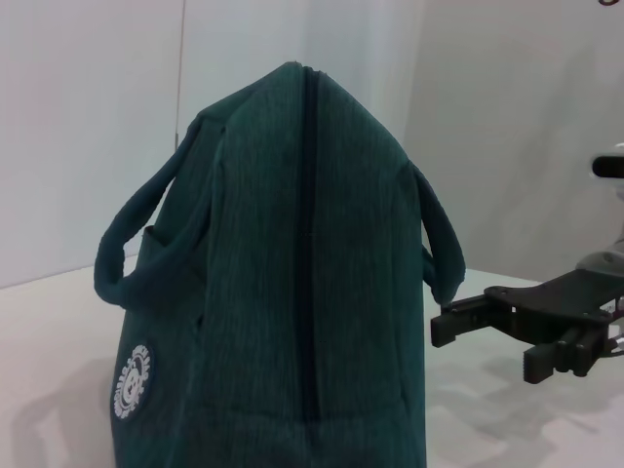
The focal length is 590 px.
camera depth of pixel x=80, y=164 ... 0.590 m
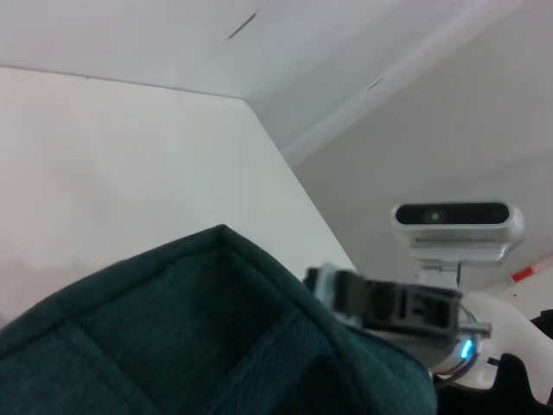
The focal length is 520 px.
camera depth of pixel x=431, y=93 ... 1.398 m
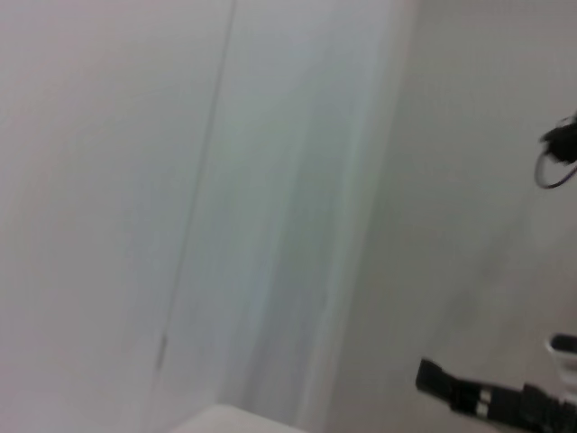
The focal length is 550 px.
camera depth of pixel x=358, y=153 ... 1.224 m
